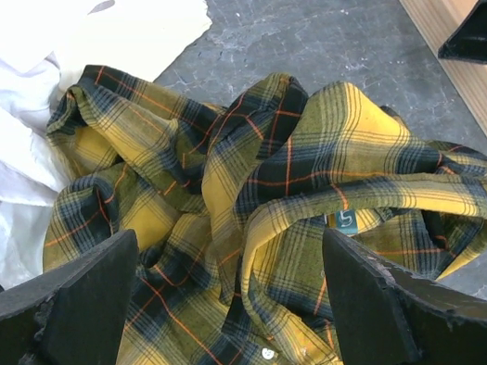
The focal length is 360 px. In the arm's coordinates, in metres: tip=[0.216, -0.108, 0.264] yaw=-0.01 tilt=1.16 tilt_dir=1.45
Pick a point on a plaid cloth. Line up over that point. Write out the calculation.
Plaid cloth: pixel (275, 201)
Spot straight below the gripper: (177, 265)
Gap right in the image ~ 0.049 m
Gap up in the image ~ 0.034 m
Image right, in the arm's axes = (cos(yaw), sin(yaw)) = (cos(-0.01), sin(-0.01)) = (1.000, -0.010)
Image up, in the arm's axes = (-sin(yaw), cos(yaw)) = (0.010, 1.000)
Move = gap right * image right + gap up * image up = 0.049 * (1.000, -0.010) + 0.034 * (0.010, 1.000) = (0.049, 0.034) m
Goal = tip + move = (0.216, -0.108) + (0.049, 0.034) = (0.265, -0.074) m
Distance to move = sqrt(0.049**2 + 0.034**2) = 0.060 m
Already lined up (within 0.02 m)? 0.060 >= 0.02, so no
